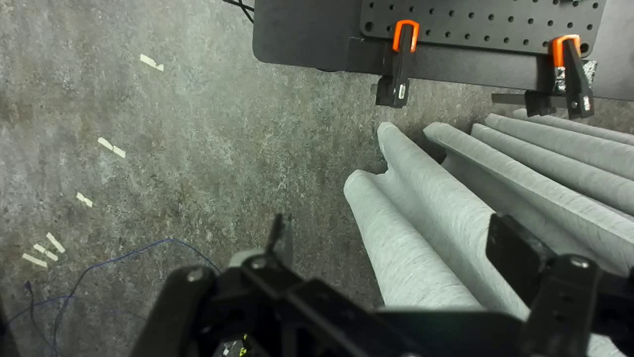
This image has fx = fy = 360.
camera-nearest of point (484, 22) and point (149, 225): point (484, 22)
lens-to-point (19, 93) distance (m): 1.74
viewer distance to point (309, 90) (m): 1.69
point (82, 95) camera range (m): 1.73
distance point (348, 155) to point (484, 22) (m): 1.26
